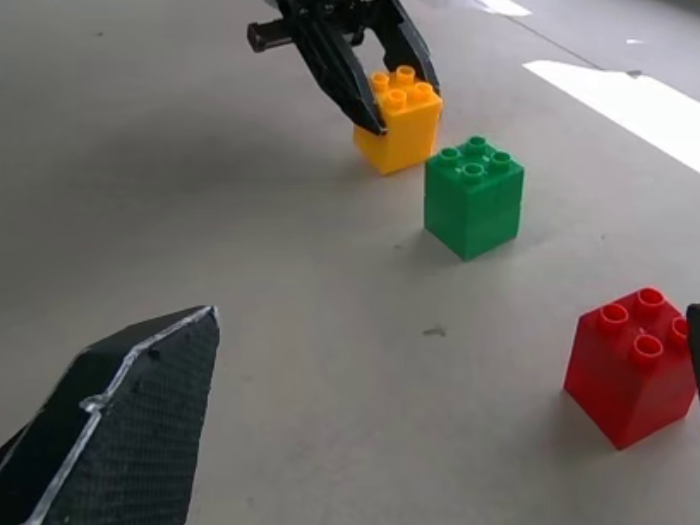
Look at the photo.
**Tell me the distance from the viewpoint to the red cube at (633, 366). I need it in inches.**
Maybe 7.5 in.

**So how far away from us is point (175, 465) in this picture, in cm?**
Approximately 8.6 cm.

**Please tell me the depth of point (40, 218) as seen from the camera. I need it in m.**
Roughly 0.321 m from the viewpoint.

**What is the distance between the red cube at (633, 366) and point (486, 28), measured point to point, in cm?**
Somewhere around 32.6 cm.

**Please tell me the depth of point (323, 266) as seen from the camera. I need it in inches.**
Maybe 11.2 in.

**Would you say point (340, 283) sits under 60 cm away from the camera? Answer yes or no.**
Yes.

